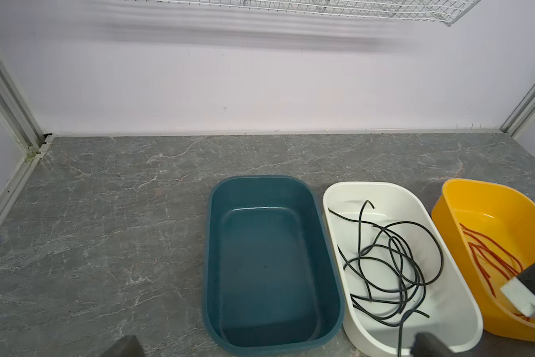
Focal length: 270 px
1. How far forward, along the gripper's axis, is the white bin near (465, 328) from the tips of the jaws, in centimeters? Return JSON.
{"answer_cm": 16.3}
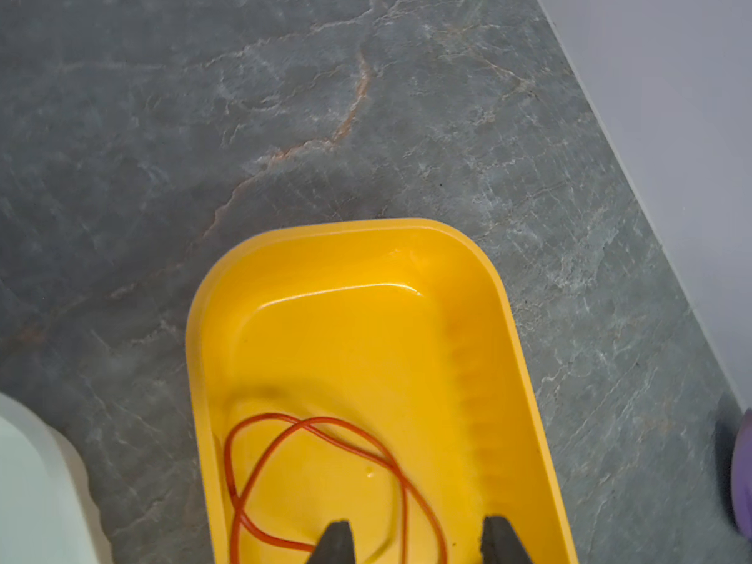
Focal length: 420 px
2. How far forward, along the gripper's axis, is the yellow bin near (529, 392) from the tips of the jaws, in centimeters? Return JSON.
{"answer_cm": 12.5}
